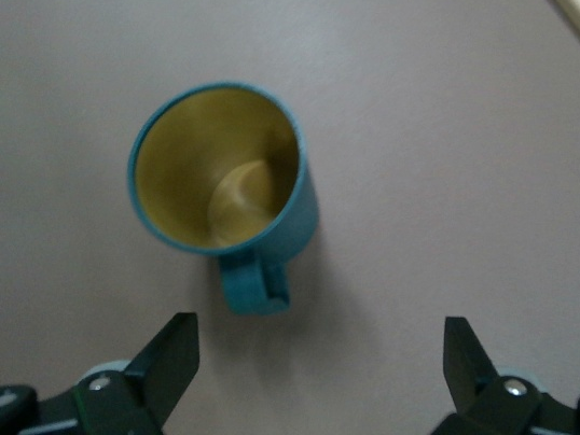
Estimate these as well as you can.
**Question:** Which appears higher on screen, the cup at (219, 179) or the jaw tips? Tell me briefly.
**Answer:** In the photo, the cup at (219, 179) appears higher than the jaw tips.

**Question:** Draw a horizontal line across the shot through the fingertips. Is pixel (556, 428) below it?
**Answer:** Yes.

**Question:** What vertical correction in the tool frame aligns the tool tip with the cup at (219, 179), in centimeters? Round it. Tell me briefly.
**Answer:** You'd move 5 centimeters up.

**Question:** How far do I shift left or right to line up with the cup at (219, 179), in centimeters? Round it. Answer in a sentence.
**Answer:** Taken left-right from the claw, the cup at (219, 179) is located 8 centimeters to the left.

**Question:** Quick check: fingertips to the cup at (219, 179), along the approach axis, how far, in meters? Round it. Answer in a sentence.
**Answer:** The remaining forward travel before the fingers are even with the cup at (219, 179) is 0.12 meters.

